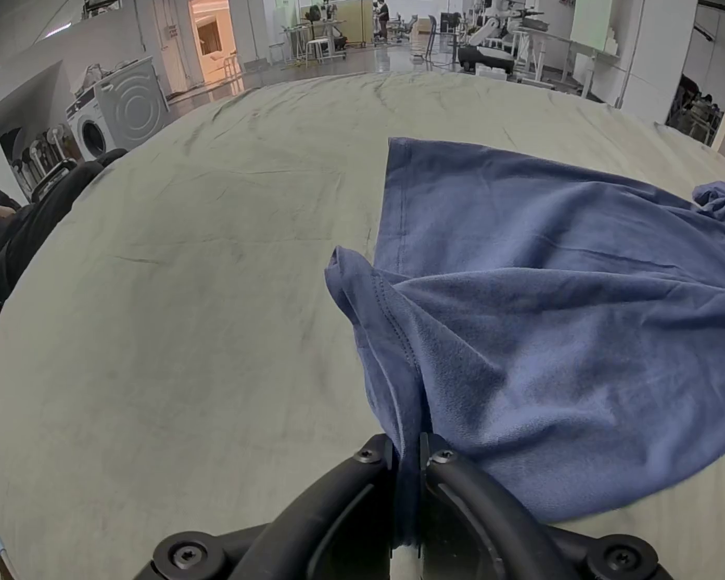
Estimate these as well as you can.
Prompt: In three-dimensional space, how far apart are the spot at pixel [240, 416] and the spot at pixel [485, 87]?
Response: 0.770m

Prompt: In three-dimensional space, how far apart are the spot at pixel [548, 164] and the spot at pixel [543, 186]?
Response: 0.043m

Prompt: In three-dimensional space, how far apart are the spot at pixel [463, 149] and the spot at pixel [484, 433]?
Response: 0.262m

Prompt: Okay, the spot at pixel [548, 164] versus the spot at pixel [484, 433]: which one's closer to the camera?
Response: the spot at pixel [484, 433]

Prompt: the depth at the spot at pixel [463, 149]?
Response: 0.265m

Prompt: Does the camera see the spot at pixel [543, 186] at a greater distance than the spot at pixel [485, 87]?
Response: no

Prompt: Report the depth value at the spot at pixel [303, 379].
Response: 0.154m

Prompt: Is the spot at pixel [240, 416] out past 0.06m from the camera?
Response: yes

